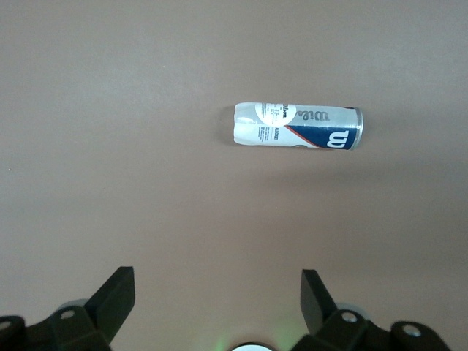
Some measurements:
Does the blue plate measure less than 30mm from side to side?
Blue plate not found
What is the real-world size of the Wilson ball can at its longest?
217mm
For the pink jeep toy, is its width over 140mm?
No pink jeep toy visible
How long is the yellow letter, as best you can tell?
Not found
